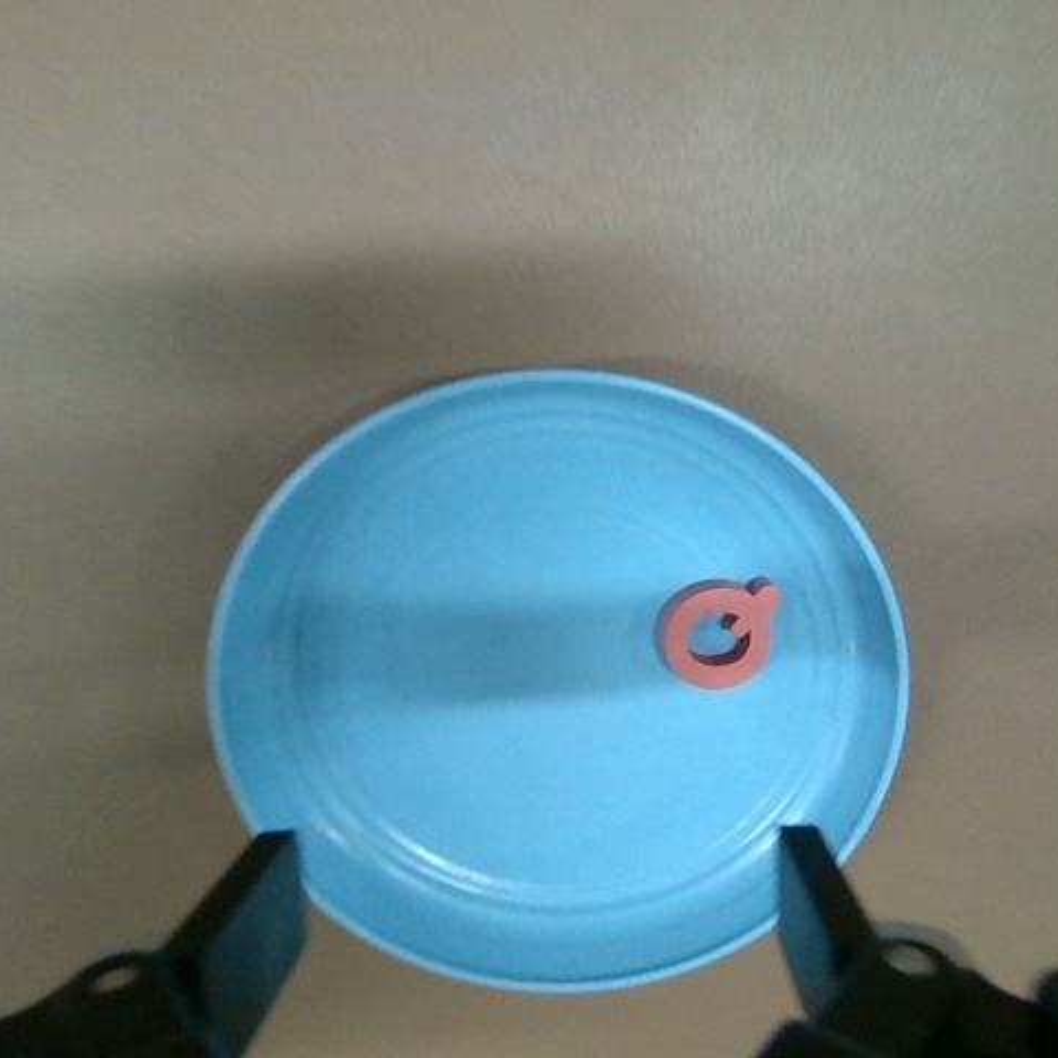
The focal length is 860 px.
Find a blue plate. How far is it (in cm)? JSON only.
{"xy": [461, 660], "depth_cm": 25.6}
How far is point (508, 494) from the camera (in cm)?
24.0
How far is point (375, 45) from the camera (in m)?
0.212
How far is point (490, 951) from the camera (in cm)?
27.5
